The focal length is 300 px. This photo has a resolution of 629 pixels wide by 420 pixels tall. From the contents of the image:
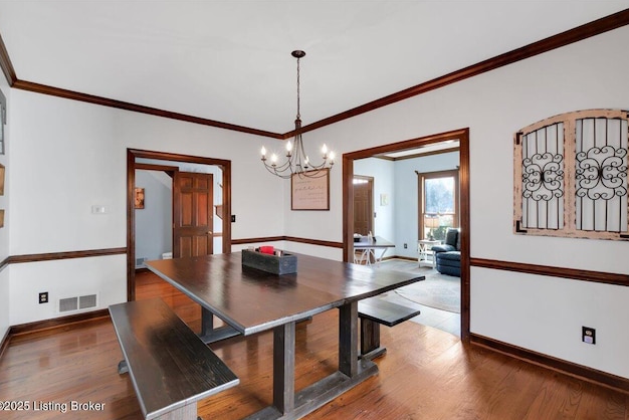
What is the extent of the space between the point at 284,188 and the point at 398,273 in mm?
3133

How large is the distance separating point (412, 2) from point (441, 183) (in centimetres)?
550

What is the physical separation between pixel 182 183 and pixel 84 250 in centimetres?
216

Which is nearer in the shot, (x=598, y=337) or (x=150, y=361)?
(x=150, y=361)

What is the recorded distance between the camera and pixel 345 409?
186 centimetres

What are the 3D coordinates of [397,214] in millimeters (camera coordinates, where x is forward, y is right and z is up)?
(7515, 2079, -117)

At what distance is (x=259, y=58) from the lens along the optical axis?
2513 mm

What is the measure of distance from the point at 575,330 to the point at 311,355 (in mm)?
1984

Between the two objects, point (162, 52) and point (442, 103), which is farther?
point (442, 103)

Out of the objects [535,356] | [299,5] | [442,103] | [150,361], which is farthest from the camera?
[442,103]

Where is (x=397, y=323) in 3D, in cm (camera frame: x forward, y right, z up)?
(226, 62, -85)

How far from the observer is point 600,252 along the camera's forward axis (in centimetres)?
209

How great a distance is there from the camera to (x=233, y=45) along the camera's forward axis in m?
2.31

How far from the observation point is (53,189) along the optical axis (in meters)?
3.08

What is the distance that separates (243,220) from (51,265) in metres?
2.25

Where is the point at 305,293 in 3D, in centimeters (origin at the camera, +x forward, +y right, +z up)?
(171, -5, -48)

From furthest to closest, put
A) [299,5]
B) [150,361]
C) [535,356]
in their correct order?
[535,356] → [299,5] → [150,361]

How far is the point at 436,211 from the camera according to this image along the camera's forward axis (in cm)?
689

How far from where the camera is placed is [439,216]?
6.83m

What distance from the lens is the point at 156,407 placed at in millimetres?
1194

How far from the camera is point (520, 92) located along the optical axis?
8.00 ft

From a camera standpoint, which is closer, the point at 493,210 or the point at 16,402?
the point at 16,402

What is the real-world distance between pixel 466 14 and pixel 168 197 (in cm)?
596
